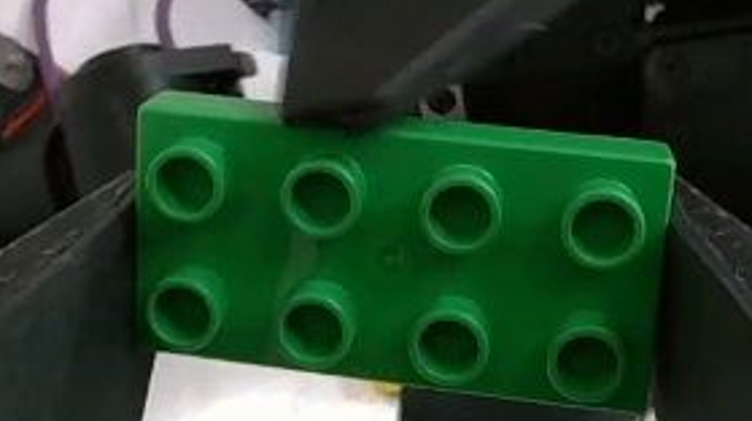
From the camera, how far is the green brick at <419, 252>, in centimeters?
12.5 cm

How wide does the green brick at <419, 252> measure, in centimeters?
3.2 cm

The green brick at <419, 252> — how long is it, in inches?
2.5 in

